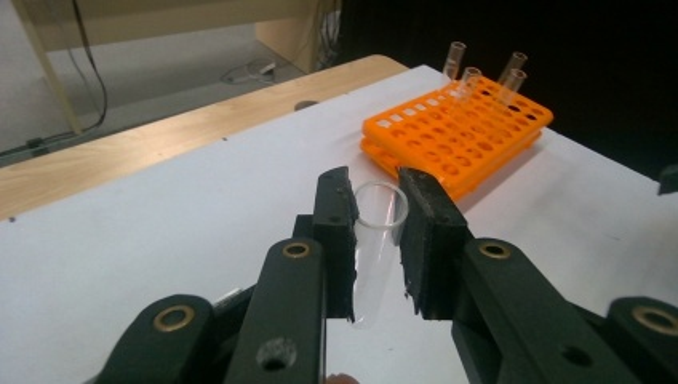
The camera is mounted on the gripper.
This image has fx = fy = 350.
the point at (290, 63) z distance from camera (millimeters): 2066
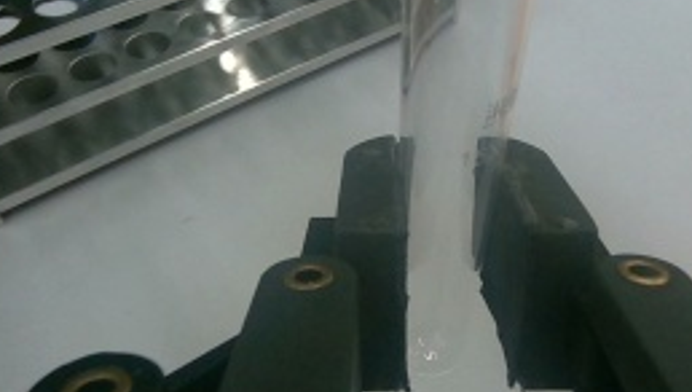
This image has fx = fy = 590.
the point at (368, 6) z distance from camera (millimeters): 293
